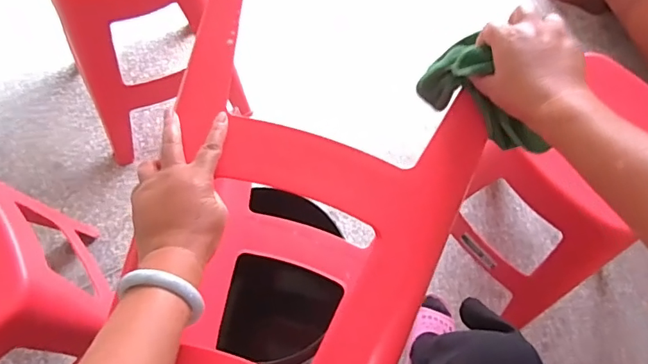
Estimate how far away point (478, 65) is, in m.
0.512
